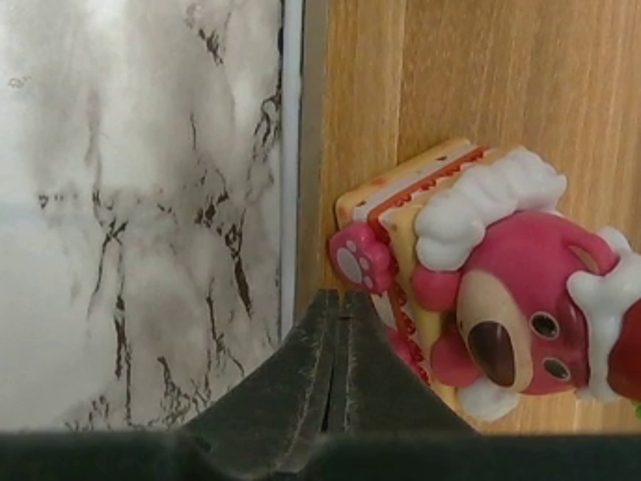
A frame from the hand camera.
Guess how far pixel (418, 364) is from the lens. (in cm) 14.4 cm
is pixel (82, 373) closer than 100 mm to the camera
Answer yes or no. no
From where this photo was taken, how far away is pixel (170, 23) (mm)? 141 mm
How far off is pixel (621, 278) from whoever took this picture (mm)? 117 mm
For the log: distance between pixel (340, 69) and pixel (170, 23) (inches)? 1.4 in
